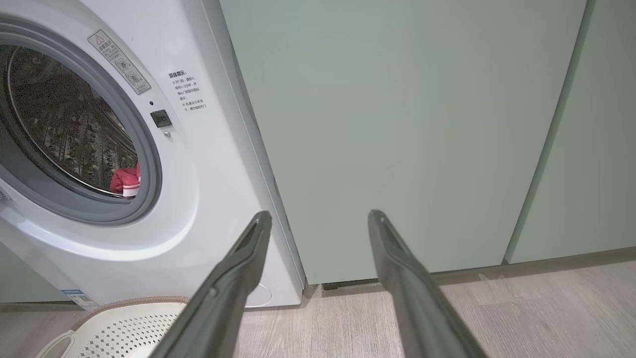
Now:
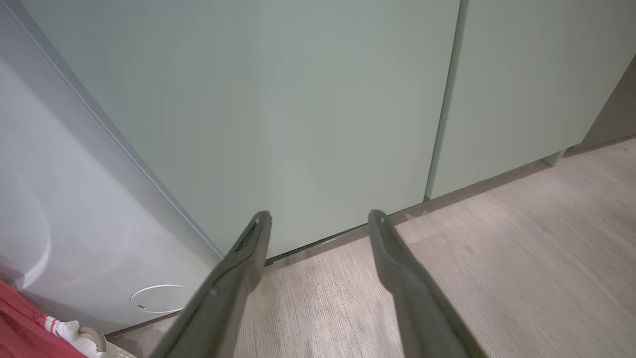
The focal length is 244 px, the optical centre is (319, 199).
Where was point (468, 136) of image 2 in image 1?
[558, 207]
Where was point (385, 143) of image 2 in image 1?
[470, 199]
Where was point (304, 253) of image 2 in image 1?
[369, 287]
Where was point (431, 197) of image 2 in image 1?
[510, 261]
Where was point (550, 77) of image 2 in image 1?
out of view
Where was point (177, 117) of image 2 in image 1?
[308, 153]
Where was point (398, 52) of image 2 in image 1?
[494, 126]
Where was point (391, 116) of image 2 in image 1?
[479, 176]
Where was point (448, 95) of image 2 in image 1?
[539, 166]
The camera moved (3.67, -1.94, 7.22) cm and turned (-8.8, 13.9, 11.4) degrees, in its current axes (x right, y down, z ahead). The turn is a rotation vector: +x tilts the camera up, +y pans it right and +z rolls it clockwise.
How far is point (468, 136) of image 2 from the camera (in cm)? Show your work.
In image 1: (558, 207)
Lens distortion: too large to triangulate
Depth ≈ 43.7 cm
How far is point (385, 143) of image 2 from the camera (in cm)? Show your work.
In image 1: (470, 199)
Lens distortion: small
With the camera's turn undone = (470, 199) rotated by (8.8, -13.9, -11.4) degrees = (394, 141)
Disparity in x = 394 − 385 = 9 px, too small to triangulate
Depth ≈ 38.8 cm
